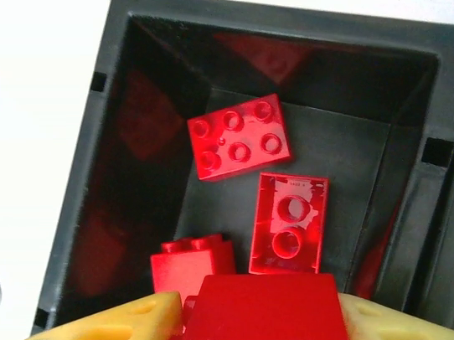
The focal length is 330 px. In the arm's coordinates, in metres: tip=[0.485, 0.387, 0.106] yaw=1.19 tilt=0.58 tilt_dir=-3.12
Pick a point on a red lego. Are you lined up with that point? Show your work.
Red lego: at (261, 330)
Where the gripper would land: (256, 309)
Gap right in the image ≈ 0.006 m
Gap up in the image ≈ 0.002 m
Image right, in the arm's axes = (cos(yaw), sin(yaw)) = (cos(1.19), sin(1.19)) = (0.372, 0.928)
Image up, in the arm's axes = (-sin(yaw), cos(yaw)) = (-0.928, 0.372)
Move = gap right × image right + gap up × image up = 0.006 × (0.372, 0.928) + 0.002 × (-0.928, 0.372) = (0.000, 0.006) m
Goal = tip + move = (0.485, 0.387) + (0.000, 0.006) = (0.485, 0.393) m
Length of the move = √(0.000² + 0.006²) = 0.006 m
Lined up (within 0.02 m)? 0.006 < 0.02, so yes
